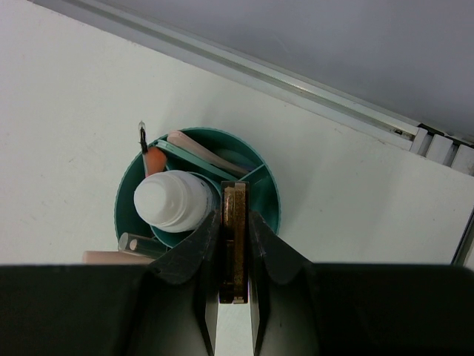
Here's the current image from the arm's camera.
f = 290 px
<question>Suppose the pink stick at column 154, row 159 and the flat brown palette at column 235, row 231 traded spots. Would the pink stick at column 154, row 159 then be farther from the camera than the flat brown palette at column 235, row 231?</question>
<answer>no</answer>
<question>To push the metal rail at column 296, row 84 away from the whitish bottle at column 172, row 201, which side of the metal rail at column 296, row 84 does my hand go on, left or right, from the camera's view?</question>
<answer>left</answer>
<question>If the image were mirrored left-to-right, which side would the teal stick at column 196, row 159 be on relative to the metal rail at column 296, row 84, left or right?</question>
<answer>right</answer>
